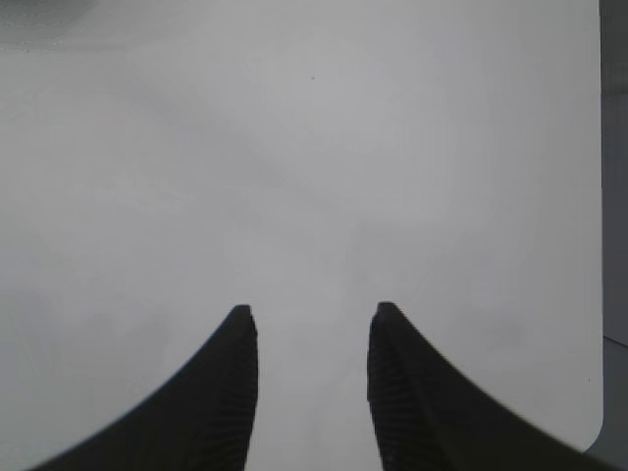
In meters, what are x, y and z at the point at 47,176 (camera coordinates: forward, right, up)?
(0.287, -0.158, 0.024)

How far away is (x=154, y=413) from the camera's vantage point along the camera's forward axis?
0.073m

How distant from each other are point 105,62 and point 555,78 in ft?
1.013

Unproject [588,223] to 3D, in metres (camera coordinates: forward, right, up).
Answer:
(0.376, 0.211, -0.005)

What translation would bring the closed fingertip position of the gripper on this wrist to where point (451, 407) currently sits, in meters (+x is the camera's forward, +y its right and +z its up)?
(-0.047, 0.022, -0.004)

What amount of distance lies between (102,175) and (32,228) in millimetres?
50

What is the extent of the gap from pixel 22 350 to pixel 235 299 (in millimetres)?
129

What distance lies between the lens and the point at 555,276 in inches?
14.78

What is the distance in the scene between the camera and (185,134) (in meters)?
0.302

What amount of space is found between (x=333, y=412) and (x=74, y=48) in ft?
0.950

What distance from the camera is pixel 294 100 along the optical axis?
31.5 centimetres

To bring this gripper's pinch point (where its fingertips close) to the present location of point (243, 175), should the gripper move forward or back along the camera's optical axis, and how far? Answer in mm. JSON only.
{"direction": "forward", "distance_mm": 192}

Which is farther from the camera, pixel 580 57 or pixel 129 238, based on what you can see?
pixel 580 57

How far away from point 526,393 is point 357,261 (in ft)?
0.586

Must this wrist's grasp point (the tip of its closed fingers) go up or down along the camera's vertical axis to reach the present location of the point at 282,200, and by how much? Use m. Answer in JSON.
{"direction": "up", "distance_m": 0.036}

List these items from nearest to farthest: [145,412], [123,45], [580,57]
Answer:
[145,412] < [123,45] < [580,57]

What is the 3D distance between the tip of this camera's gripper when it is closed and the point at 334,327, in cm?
22.4

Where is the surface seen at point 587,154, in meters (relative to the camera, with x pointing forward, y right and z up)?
(0.369, 0.206, 0.048)

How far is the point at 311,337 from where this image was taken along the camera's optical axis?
0.335 meters

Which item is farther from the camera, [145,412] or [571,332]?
[571,332]

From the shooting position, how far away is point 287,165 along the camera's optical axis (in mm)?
319

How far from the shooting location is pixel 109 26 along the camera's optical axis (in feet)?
0.941

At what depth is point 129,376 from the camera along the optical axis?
12.19 inches

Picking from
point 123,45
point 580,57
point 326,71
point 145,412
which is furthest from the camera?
point 580,57

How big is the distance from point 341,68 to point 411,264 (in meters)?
0.145

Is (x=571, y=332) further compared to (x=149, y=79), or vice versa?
(x=571, y=332)

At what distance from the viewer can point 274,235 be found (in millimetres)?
321
